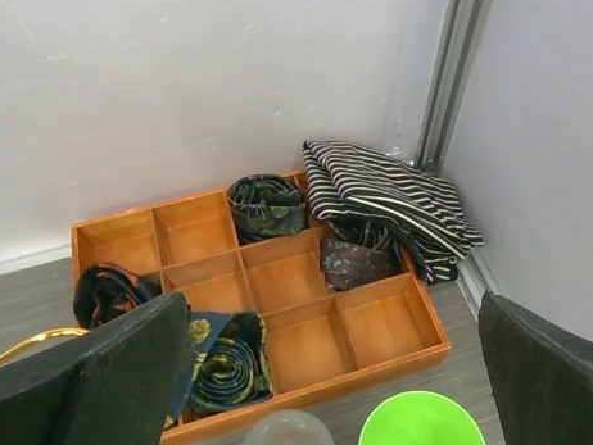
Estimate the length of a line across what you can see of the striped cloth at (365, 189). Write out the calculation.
True span ≈ 22.4 cm
Endpoints: (303, 153), (469, 249)
Span in the image = √((469 - 303)² + (249 - 153)²) = 192 px
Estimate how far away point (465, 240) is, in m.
0.587
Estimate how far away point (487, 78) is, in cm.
52.2
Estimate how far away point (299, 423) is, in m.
0.282
